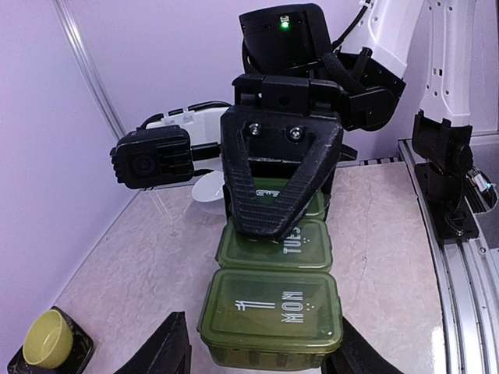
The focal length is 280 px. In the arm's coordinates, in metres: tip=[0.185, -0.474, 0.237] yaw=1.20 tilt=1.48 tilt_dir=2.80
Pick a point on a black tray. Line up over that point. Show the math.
Black tray: at (82, 351)
Going straight down, the gripper lands at: (253, 323)
Offset right in the picture ≈ -0.359 m
Offset up in the picture ≈ 0.094 m (measured parallel to the ground, though from here the point appears below the landing spot)
Picture right, in the arm's axes = (cos(yaw), sin(yaw)) = (cos(1.20), sin(1.20)) = (0.362, 0.932)
Picture up, in the arm's axes = (-sin(yaw), cos(yaw)) = (-0.932, 0.362)
Move = offset right × picture right + offset up × picture up = -0.359 × (0.362, 0.932) + 0.094 × (-0.932, 0.362) = (-0.218, -0.301) m
New position = tip + move = (0.185, -0.474) + (-0.218, -0.301) = (-0.033, -0.775) m
Length of the move = √((-0.218)² + (-0.301)²) = 0.372 m
Lined up before the move (within 0.02 m)? 0.372 ≥ 0.02, so no
